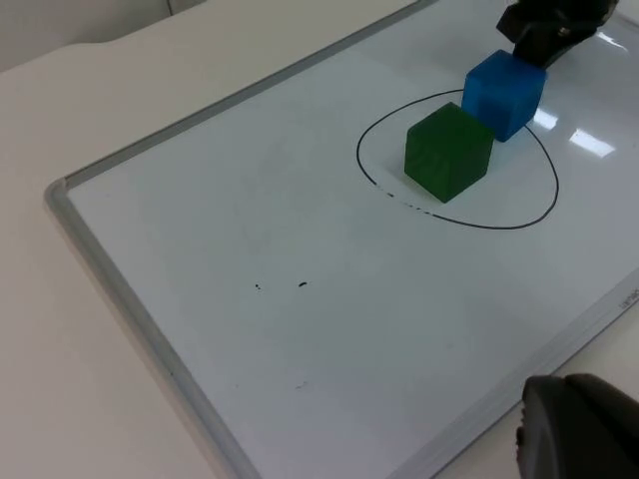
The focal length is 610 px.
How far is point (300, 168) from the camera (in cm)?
54.4
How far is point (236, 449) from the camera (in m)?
0.391
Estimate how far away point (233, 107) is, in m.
0.603
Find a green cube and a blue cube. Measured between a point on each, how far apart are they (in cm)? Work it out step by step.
Green cube: at (448, 153), depth: about 47.0 cm
Blue cube: at (504, 91), depth: about 50.5 cm
Gap in the image plane: about 7.7 cm
Depth gap = 50.5 - 47.0 = 3.5 cm
Distance = sqrt(gap in the image plane^2 + depth gap^2) = sqrt(7.7^2 + 3.5^2) = 8.5 cm
